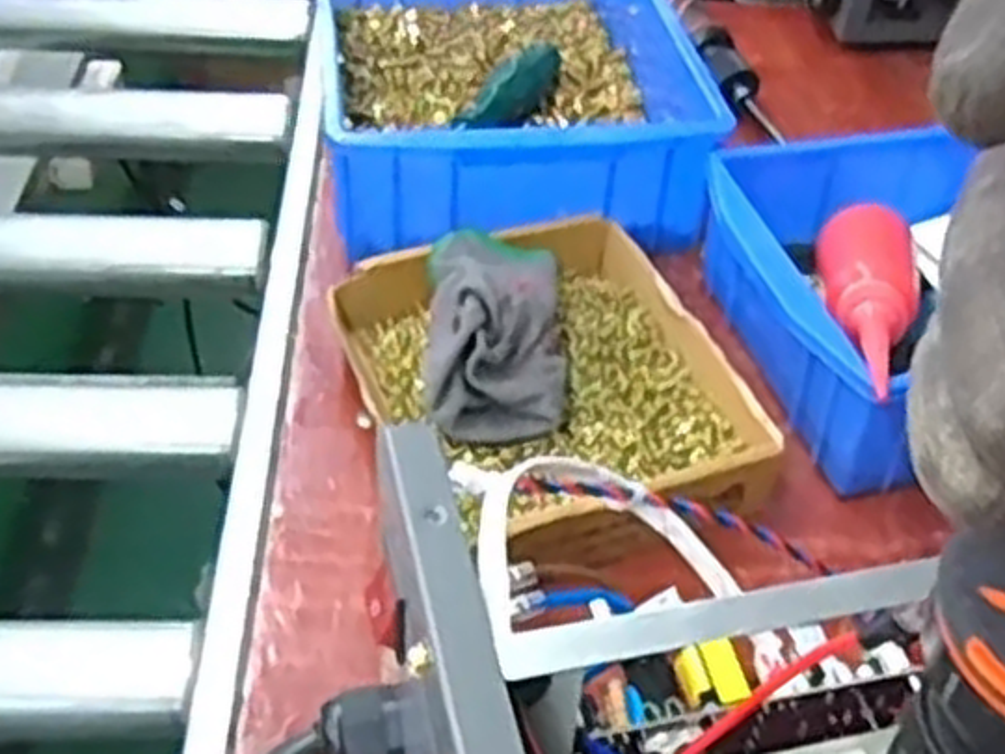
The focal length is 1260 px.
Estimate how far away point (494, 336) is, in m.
0.541
